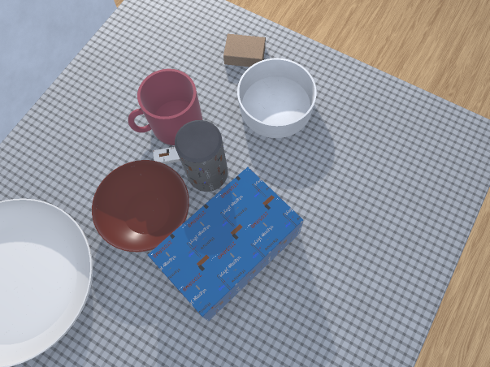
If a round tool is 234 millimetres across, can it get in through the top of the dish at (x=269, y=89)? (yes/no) no
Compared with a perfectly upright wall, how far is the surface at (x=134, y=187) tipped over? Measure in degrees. 59
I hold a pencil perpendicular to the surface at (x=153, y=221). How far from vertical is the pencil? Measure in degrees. 0
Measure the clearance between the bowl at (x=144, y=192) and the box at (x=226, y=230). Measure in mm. 5
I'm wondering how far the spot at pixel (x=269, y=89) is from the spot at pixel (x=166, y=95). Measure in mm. 177
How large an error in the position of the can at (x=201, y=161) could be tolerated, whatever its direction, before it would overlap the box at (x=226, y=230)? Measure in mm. 28
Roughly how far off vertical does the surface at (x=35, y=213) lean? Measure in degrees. 60
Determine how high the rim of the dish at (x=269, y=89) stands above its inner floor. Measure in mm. 45
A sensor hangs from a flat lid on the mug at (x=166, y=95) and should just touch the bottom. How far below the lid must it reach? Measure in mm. 83
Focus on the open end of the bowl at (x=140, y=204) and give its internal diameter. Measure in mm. 142
